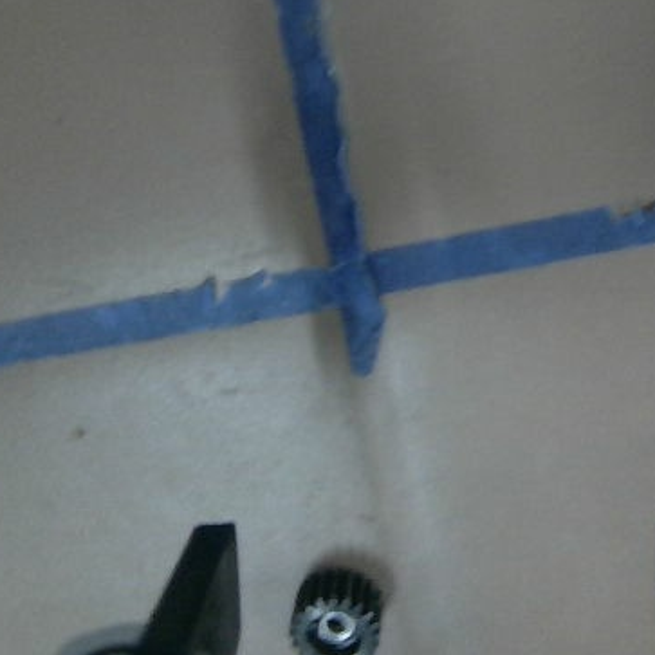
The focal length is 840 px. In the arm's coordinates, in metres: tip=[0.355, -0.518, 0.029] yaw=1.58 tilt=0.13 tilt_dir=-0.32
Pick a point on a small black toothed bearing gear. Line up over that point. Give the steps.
Small black toothed bearing gear: pixel (336, 616)
Spot straight below the gripper: (439, 465)
Offset right in the picture ≈ -0.025 m
Offset up in the picture ≈ -0.038 m
Picture right, in the arm's axes = (cos(yaw), sin(yaw)) = (cos(1.58), sin(1.58)) = (-0.009, 1.000)
Picture up, in the arm's axes = (-sin(yaw), cos(yaw)) = (-1.000, -0.009)
Move = offset right * picture right + offset up * picture up = -0.025 * (-0.009, 1.000) + (-0.038) * (-1.000, -0.009) = (0.038, -0.025) m
New position = tip + move = (0.355, -0.518) + (0.038, -0.025) = (0.393, -0.543) m
Distance to move = sqrt(0.038^2 + (-0.025)^2) = 0.045 m
Lined up already (within 0.02 m)? 0.045 >= 0.02, so no
